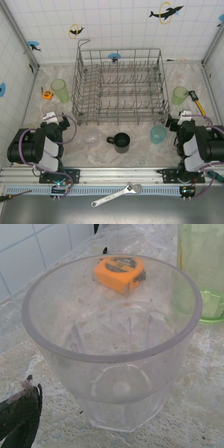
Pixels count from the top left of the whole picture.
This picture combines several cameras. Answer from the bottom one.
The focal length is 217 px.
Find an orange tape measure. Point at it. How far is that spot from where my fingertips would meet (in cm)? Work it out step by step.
Where the fingertips would meet: at (144, 397), depth ≈ 9.6 cm
Orange tape measure: at (120, 273), depth ≈ 14.0 cm
Ahead = object depth - fingertip depth = 14.0 - 9.6 = 4.4 cm
Right of the fingertips ≈ -1.5 cm
Down from the fingertips ≈ -6.5 cm
Total distance = √(ahead² + right² + down²) = √(4.4² + (-1.5)² + (-6.5)²) = 8.0 cm
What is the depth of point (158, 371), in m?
0.090
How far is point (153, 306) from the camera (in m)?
0.147
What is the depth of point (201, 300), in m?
0.101
